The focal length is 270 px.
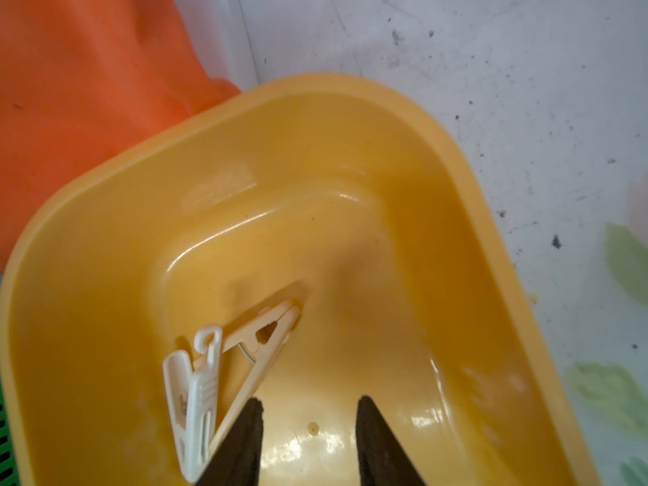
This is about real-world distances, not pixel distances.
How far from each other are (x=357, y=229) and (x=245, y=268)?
6.0 cm

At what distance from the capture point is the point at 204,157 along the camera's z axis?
0.319ft

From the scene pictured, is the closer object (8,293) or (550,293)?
(8,293)

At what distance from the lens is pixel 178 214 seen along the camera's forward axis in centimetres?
11.9

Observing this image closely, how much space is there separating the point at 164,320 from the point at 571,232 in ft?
0.662

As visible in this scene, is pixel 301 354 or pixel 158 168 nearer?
pixel 158 168

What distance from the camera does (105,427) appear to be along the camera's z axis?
107 mm

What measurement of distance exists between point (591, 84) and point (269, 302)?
18.0 cm

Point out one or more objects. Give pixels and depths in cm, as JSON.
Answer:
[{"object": "white clothespin", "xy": [196, 399], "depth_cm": 11.0}, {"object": "cream clothespin", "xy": [253, 329], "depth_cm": 12.5}, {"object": "yellow tub", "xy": [95, 252], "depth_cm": 10.8}]

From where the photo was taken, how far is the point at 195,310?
0.139m

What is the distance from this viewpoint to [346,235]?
135 millimetres

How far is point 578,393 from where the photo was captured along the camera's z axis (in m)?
0.125

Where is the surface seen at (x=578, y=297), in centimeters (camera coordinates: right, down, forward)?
(11.4, 2.3, 12.9)

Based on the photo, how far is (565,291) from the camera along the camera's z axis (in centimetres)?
12.9

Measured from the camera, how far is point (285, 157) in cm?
11.2

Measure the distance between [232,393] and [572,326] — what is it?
0.163m

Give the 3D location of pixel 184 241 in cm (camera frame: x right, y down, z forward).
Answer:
(-7.1, 0.0, 13.4)
